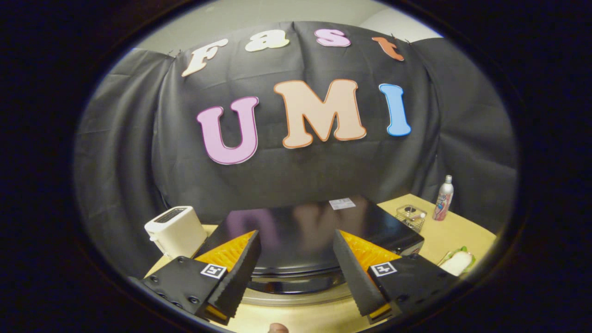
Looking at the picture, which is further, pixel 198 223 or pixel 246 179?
pixel 246 179

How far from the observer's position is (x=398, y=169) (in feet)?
2.149

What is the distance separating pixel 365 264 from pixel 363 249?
0.073 ft

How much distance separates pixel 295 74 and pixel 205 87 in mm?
417

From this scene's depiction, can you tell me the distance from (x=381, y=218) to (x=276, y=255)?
18.1 cm

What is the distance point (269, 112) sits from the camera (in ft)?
1.808

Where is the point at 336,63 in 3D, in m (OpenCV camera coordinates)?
(0.173, -0.572, 0.503)

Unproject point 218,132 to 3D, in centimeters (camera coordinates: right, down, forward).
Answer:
(-33.7, -19.2, 55.5)

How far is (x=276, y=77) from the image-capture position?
511 millimetres

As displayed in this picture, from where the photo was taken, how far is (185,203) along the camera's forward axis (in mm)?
620

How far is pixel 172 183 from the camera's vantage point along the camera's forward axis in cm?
58.9

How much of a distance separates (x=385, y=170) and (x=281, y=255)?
0.669 m

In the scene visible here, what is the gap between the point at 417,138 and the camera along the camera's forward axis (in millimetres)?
611

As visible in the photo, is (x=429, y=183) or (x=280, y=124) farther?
(x=429, y=183)

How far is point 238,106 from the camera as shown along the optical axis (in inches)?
20.91

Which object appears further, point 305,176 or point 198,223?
point 305,176

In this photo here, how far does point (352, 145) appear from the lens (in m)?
0.612
